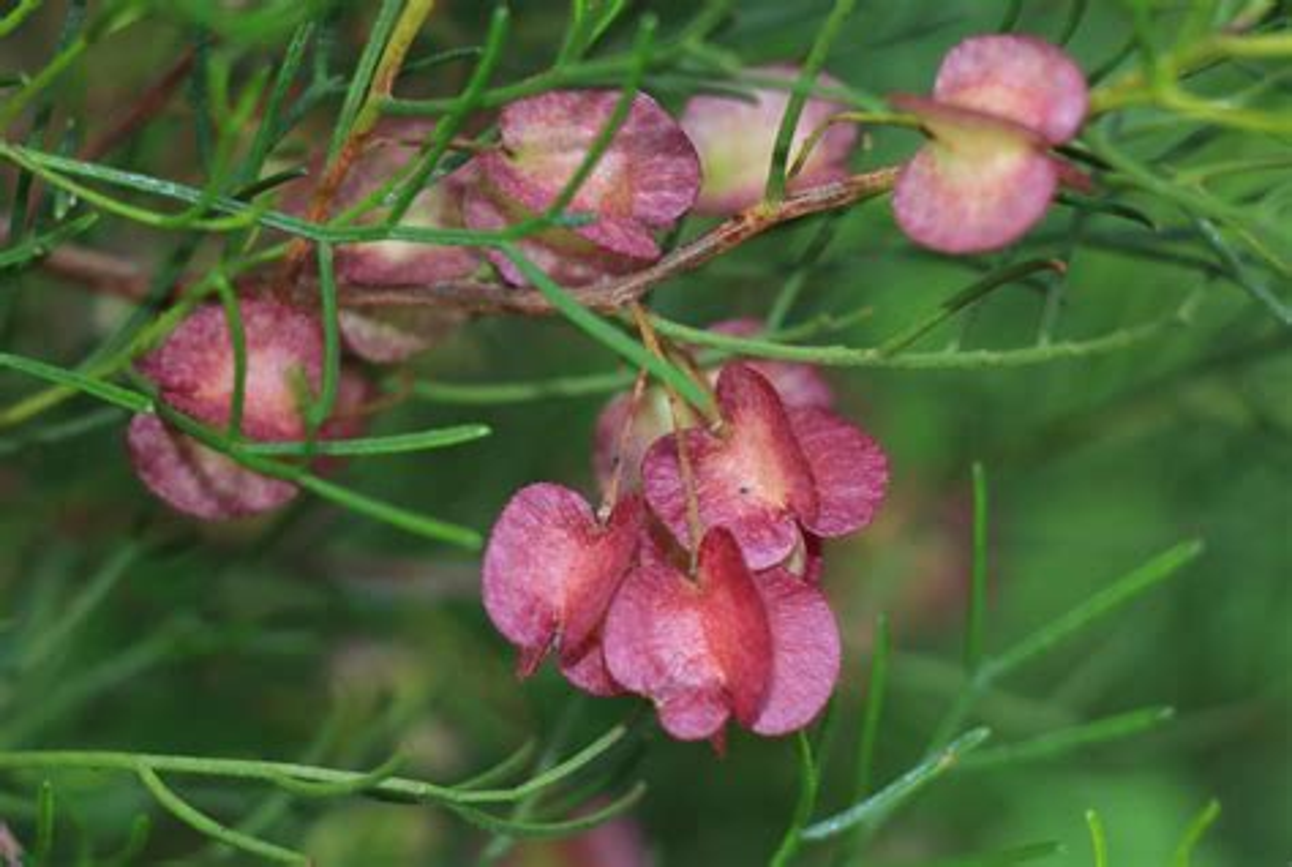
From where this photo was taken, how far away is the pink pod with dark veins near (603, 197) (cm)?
About 21.1 cm

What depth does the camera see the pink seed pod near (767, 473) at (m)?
About 0.207 m

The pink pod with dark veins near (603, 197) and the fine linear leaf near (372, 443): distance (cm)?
About 2.2 cm

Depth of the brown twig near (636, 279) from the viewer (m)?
About 0.211 m

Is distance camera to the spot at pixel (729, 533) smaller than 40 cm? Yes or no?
Yes

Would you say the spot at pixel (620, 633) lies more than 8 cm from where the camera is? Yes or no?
Yes

